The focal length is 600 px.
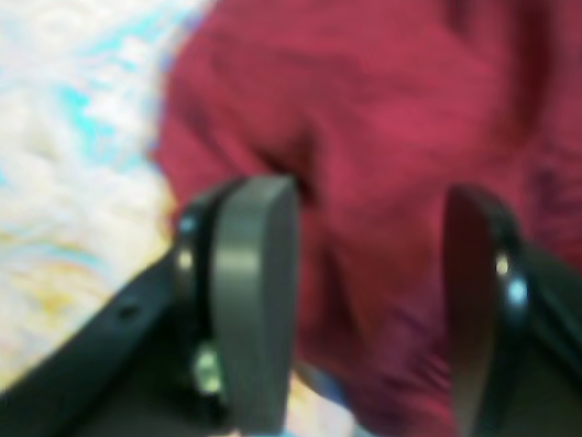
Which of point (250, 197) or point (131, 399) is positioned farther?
point (250, 197)

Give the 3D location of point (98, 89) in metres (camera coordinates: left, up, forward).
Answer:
(0.085, 0.057, 0.287)

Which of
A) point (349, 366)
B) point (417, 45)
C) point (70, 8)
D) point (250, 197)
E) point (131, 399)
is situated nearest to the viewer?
point (131, 399)

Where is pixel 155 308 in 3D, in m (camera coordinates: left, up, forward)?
(0.019, -0.013, 0.086)

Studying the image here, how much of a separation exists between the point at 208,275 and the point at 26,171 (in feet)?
0.701

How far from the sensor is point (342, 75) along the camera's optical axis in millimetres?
242

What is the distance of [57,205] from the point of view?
26.4 centimetres

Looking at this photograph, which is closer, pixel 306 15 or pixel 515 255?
pixel 515 255

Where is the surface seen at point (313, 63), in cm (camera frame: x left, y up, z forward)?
(-1.0, 6.2, 24.8)

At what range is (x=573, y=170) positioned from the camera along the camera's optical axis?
203 millimetres

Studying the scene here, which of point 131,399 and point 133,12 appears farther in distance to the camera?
point 133,12

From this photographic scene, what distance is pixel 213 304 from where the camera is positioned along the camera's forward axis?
3.48 inches

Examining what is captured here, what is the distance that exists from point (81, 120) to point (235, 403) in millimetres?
216

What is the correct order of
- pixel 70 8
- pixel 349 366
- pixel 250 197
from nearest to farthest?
pixel 250 197
pixel 349 366
pixel 70 8

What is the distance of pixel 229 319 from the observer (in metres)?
0.089

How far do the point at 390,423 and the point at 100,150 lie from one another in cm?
16.9

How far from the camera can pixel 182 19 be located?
0.963 feet

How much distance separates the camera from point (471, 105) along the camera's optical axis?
0.746ft

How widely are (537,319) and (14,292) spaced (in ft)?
0.731

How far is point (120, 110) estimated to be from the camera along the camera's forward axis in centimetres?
27.9

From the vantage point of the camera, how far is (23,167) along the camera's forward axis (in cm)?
27.6

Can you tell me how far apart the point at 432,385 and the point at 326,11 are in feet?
0.537

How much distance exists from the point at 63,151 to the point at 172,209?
0.203 ft
